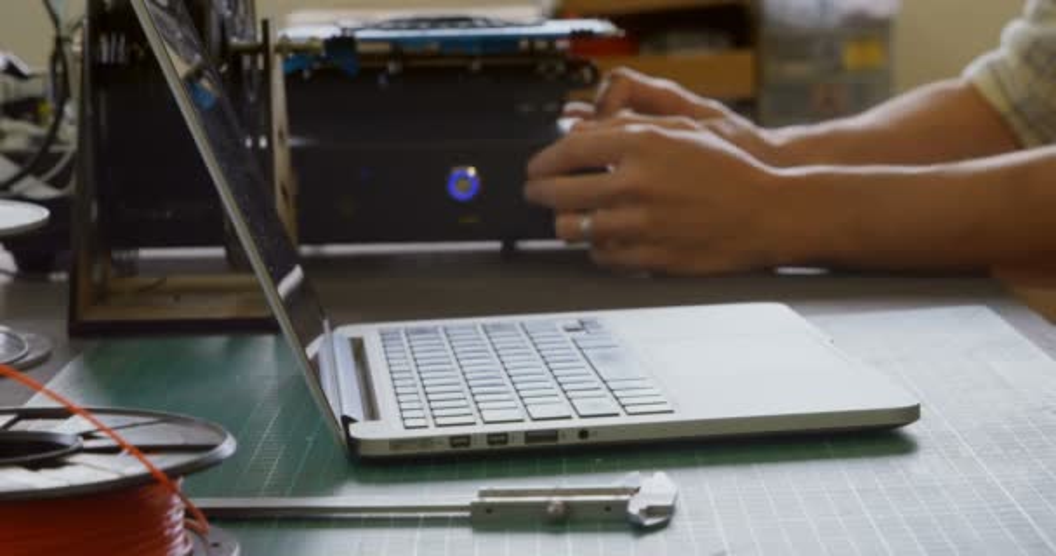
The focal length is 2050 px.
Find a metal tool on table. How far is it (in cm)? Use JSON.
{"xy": [483, 508], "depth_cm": 72.5}
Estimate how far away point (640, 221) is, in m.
1.061
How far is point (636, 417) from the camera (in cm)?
78.3
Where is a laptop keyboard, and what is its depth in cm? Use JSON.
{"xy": [516, 372], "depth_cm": 82.9}
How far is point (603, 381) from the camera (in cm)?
81.6
